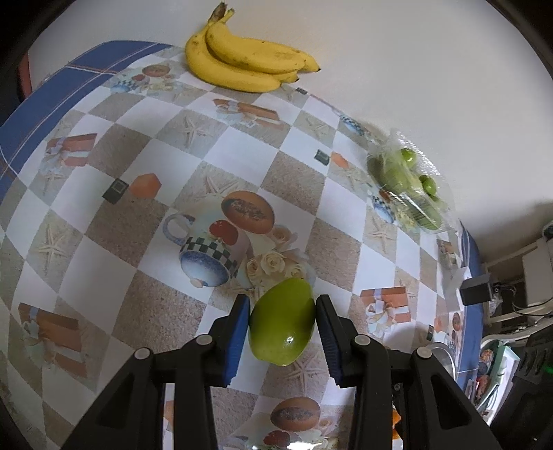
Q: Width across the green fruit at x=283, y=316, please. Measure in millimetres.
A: 34 mm.
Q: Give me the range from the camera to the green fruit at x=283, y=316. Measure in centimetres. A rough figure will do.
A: 10 cm.
